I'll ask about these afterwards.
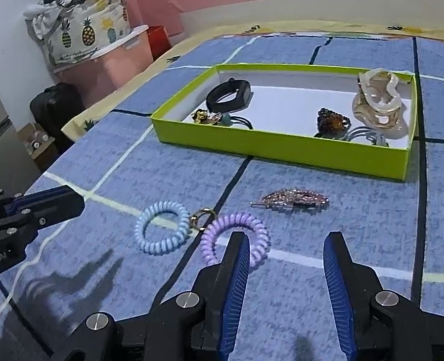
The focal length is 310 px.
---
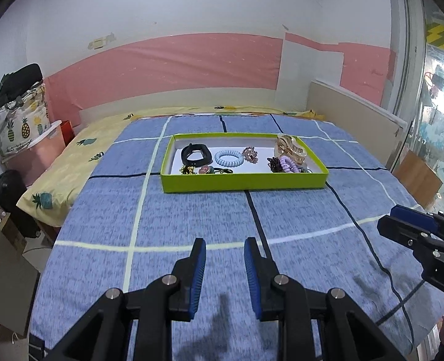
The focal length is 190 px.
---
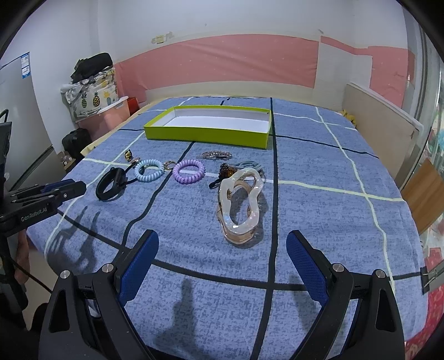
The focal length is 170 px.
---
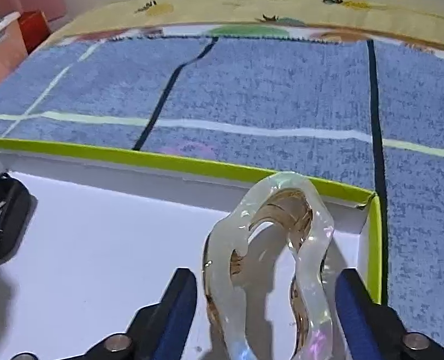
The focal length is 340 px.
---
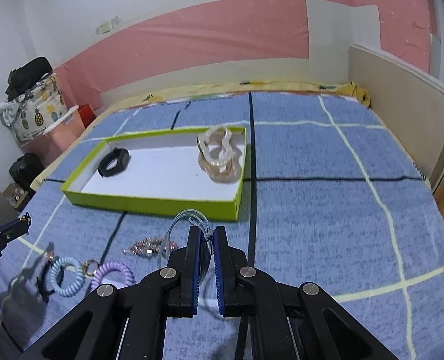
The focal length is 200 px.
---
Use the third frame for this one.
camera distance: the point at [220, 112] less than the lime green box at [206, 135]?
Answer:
No.
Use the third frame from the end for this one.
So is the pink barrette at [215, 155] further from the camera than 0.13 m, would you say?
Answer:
Yes.
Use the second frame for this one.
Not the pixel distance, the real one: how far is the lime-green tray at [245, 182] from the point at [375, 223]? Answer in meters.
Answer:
About 0.239 m, straight-line.
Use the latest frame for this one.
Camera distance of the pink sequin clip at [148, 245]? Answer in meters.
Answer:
0.197 m, roughly.
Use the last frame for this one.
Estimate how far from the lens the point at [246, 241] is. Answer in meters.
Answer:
Looks like 0.195 m.
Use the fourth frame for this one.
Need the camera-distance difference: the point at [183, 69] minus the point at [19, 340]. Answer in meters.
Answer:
The gap is 0.148 m.
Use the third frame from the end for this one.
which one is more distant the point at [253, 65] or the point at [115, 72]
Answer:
I think the point at [115, 72].
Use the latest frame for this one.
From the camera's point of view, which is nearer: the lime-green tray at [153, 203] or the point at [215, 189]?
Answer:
the lime-green tray at [153, 203]
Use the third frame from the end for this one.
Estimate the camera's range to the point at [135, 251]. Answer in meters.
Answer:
0.079 m, roughly.
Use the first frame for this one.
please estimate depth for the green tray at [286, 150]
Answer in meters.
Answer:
Roughly 0.264 m.
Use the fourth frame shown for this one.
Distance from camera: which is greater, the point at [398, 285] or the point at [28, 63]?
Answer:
The point at [28, 63], it's more distant.
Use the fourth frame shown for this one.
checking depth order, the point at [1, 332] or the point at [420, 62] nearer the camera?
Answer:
The point at [1, 332].
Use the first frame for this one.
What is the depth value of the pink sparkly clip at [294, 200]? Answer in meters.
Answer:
Around 0.234 m.
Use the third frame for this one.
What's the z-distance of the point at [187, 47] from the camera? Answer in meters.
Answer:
Approximately 1.172 m.
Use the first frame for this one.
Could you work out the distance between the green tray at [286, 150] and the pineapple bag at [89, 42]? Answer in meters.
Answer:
Close to 1.391 m.
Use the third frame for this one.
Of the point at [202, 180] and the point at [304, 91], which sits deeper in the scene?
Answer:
The point at [304, 91] is the more distant one.
